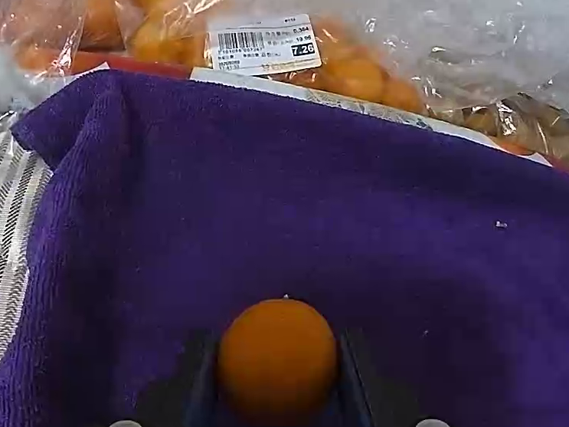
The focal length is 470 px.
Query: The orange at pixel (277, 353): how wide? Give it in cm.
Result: 2.8 centimetres
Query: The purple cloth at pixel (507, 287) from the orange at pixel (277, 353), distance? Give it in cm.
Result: 14.9 centimetres
